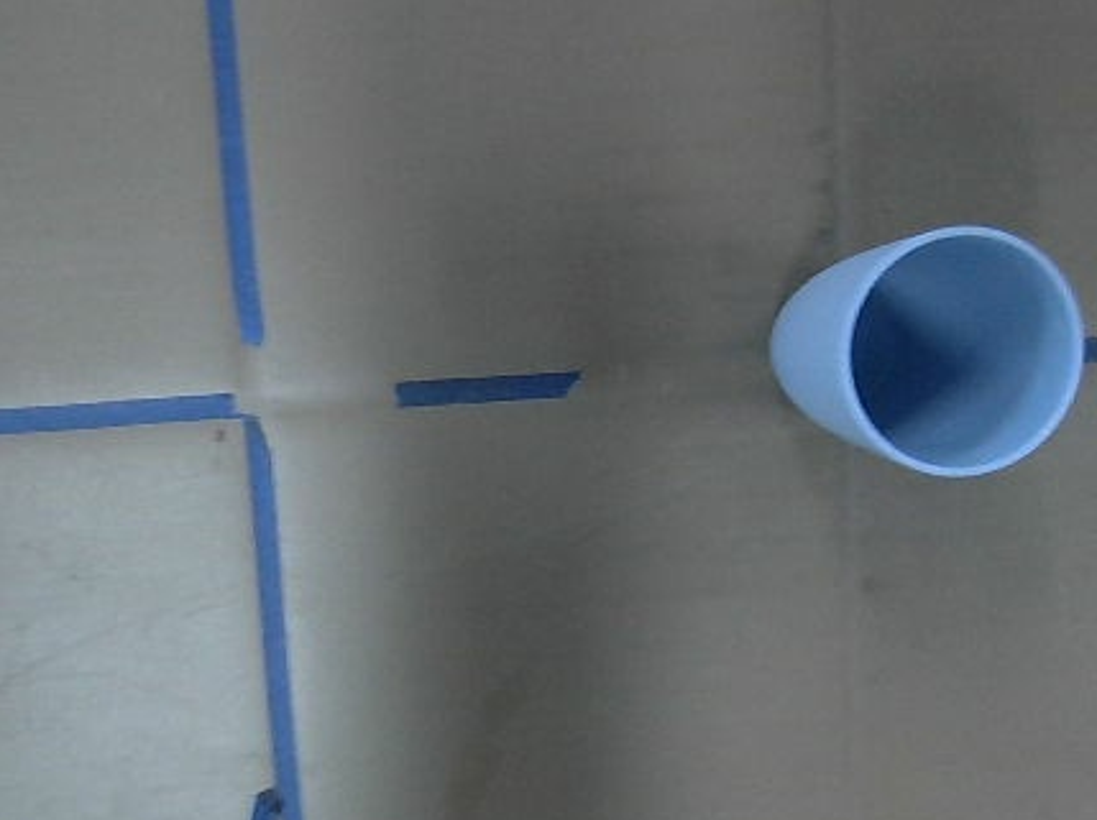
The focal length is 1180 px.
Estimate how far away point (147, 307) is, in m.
0.459
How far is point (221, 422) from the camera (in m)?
0.465
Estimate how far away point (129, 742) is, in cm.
47.9
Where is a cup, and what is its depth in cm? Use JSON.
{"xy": [937, 343], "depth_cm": 44.9}
